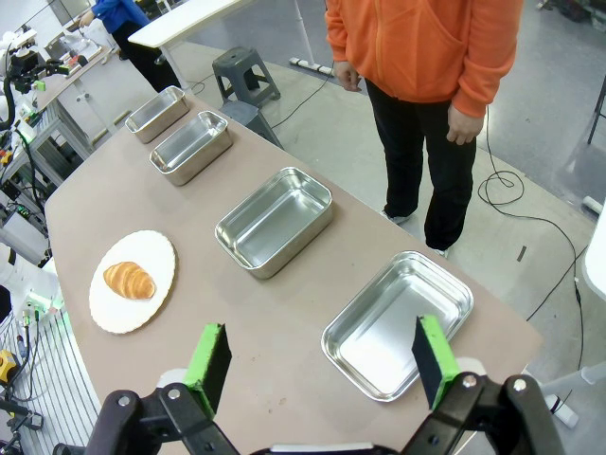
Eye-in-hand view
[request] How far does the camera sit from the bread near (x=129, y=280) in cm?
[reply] Looks like 57.1 centimeters.
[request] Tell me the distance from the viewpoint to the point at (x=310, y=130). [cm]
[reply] Roughly 207.6 centimeters from the viewpoint.
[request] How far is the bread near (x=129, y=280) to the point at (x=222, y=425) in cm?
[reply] My estimate is 31.2 centimeters.
